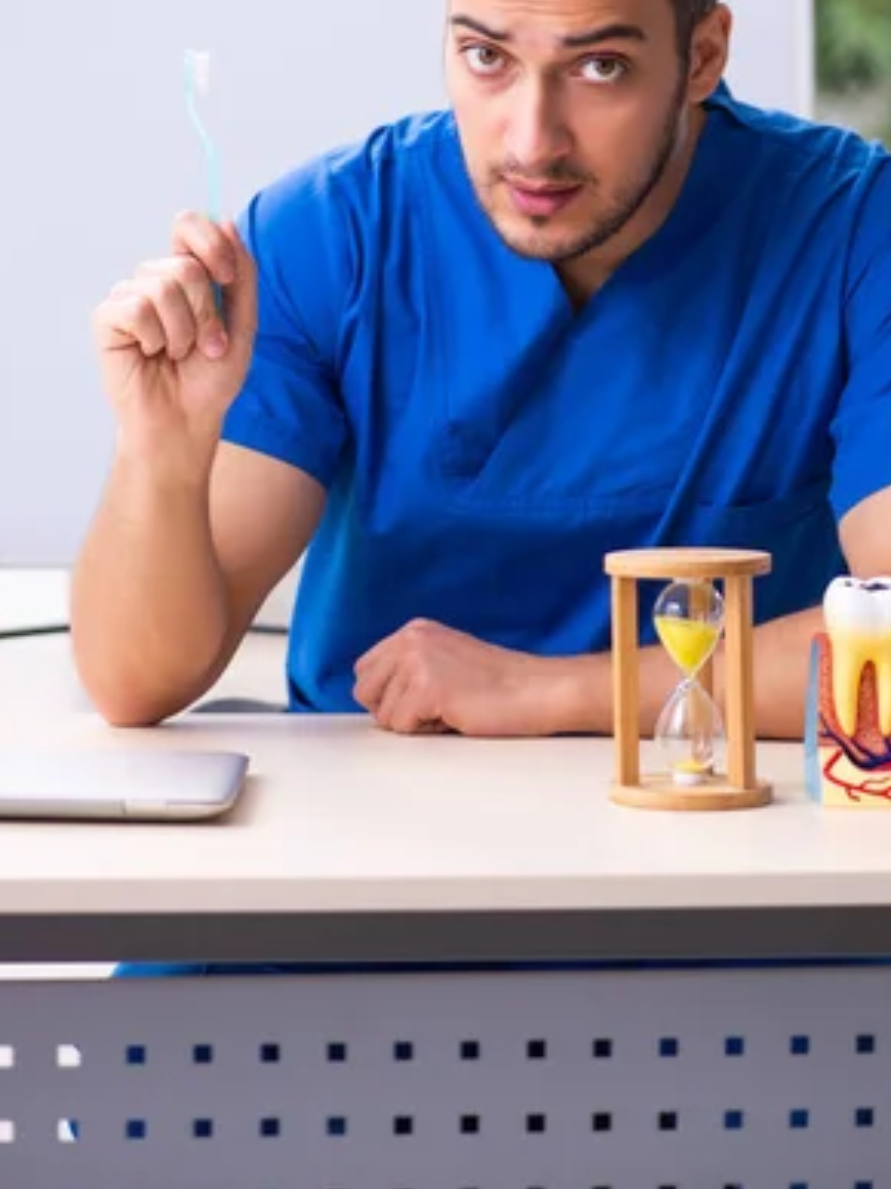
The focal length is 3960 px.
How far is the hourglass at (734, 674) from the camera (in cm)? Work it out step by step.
Edge pixels: (686, 548), (690, 810)
Actual size: about 14.5 cm
Size in the image = sqrt((690 - 686)^2 + (810 - 548)^2) = 262 px
Distance = focal length * actual size / size in the image = 3960 * 14.5 / 262 = 219.2 cm
